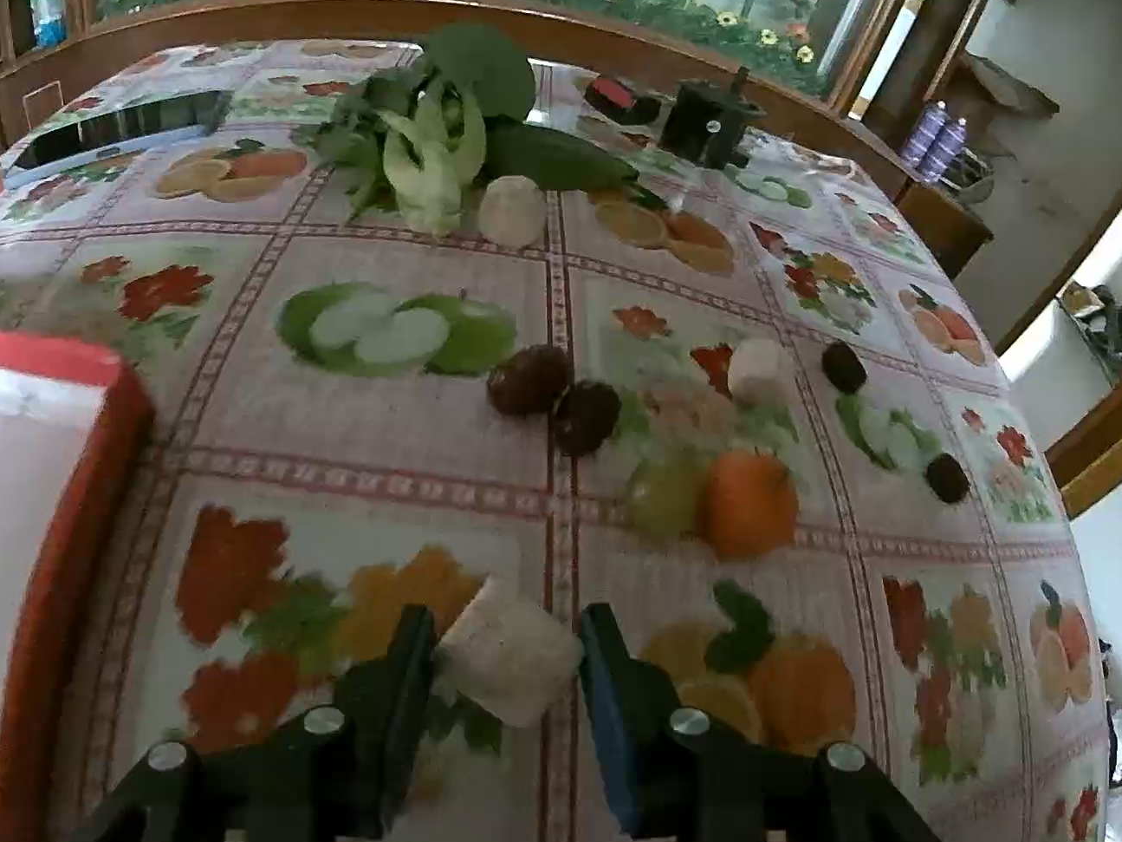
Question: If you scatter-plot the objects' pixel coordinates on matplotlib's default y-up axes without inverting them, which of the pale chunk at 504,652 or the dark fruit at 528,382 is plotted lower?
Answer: The dark fruit.

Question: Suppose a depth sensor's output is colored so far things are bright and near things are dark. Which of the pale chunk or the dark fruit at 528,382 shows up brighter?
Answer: The dark fruit.

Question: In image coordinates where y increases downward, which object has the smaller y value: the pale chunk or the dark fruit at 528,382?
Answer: The dark fruit.

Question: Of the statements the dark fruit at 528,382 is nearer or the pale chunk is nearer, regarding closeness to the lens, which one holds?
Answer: The pale chunk is nearer.

